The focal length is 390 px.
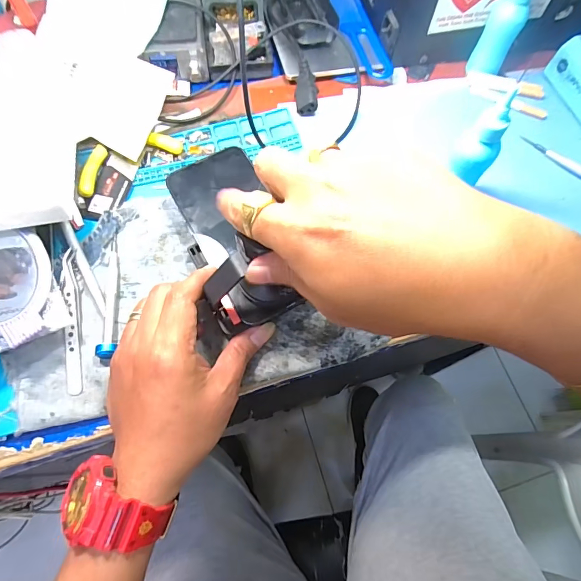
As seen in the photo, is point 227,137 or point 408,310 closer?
point 408,310

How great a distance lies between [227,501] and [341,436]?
608 millimetres

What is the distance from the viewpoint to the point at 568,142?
0.431 meters

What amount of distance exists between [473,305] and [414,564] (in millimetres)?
432

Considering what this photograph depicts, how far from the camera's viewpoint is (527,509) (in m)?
1.005

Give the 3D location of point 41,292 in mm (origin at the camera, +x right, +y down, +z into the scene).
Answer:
(-187, 2, 290)

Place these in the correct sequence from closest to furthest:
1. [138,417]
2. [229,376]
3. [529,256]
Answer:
1. [529,256]
2. [138,417]
3. [229,376]

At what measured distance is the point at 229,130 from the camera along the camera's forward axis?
39.4cm

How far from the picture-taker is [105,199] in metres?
0.357

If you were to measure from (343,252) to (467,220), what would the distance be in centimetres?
5.1

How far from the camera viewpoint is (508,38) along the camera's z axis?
1.325 ft

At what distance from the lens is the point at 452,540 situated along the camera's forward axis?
1.453 ft

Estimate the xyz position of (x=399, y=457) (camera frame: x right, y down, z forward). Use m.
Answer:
(0.146, 0.223, 0.519)

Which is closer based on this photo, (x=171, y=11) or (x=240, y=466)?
(x=171, y=11)

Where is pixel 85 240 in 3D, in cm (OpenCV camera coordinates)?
(-18.1, -4.4, 34.2)

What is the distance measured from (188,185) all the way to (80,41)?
0.218m

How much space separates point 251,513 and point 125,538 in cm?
31.9

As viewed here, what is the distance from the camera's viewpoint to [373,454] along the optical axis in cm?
55.0

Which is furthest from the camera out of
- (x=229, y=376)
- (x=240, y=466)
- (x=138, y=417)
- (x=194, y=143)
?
(x=240, y=466)

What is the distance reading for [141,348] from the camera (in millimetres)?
258

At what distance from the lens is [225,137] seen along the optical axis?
0.392m

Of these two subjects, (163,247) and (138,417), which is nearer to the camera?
(138,417)

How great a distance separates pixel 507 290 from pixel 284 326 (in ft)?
0.652
